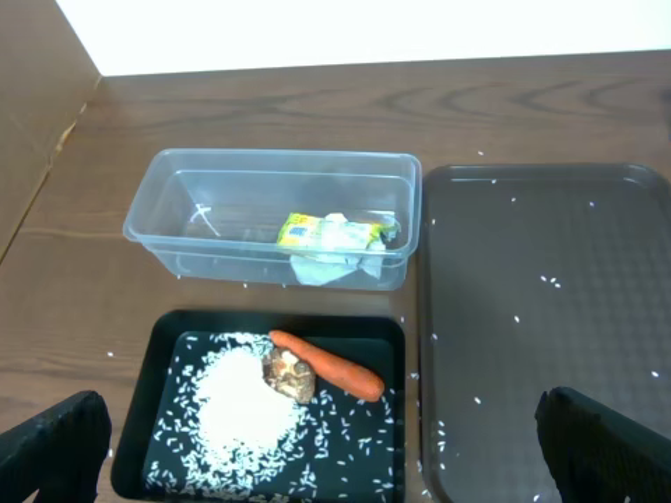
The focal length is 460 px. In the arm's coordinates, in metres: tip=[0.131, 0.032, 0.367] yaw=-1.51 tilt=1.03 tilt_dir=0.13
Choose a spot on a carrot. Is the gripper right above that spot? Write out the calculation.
Carrot: at (336, 369)
Spot straight below the gripper: below the picture
Offset right in the picture ≈ -0.024 m
Offset up in the picture ≈ 0.123 m
Picture right, in the arm's axes = (cos(yaw), sin(yaw)) = (cos(-1.51), sin(-1.51)) = (0.061, -0.998)
Picture up, in the arm's axes = (-sin(yaw), cos(yaw)) = (0.998, 0.061)
Move = offset right × picture right + offset up × picture up = -0.024 × (0.061, -0.998) + 0.123 × (0.998, 0.061) = (0.121, 0.031) m
New position = tip + move = (0.131, 0.032) + (0.121, 0.031) = (0.252, 0.063) m
Distance to move = √(0.121² + 0.031²) = 0.125 m
Lined up (within 0.02 m)? 0.125 ≥ 0.02, so no
